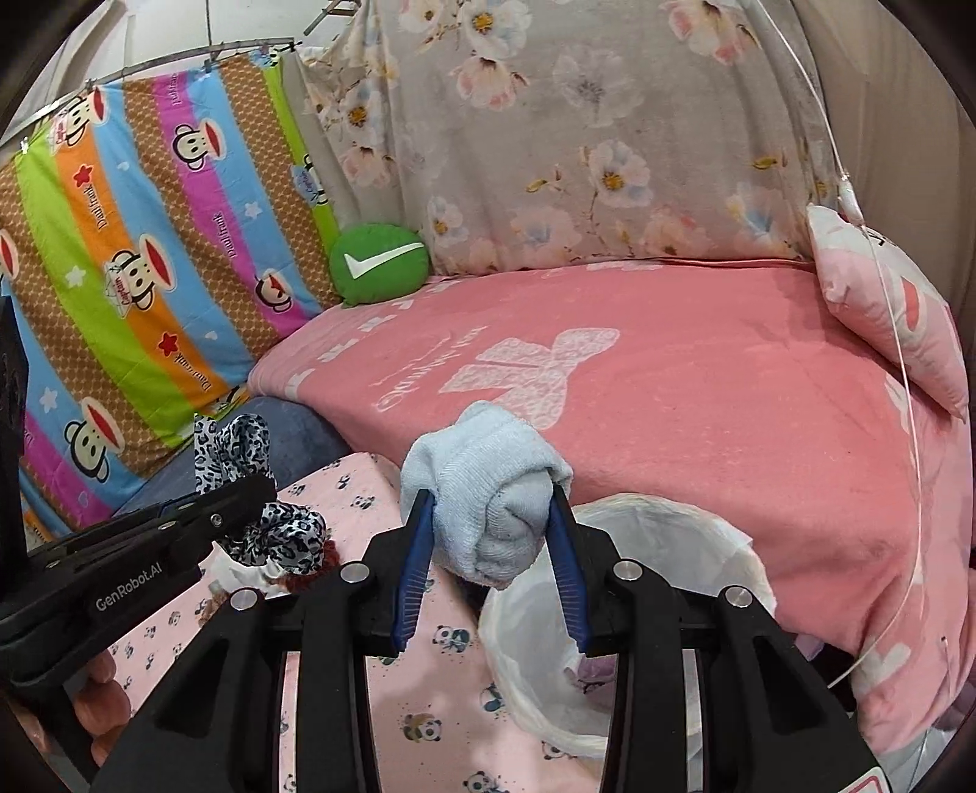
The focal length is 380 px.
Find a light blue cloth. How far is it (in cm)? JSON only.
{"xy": [489, 472], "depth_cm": 10.6}
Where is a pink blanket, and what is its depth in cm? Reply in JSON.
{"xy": [717, 389], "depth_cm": 40.7}
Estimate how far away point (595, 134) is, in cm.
66.7
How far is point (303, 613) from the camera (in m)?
0.068
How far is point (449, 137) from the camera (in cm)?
84.2
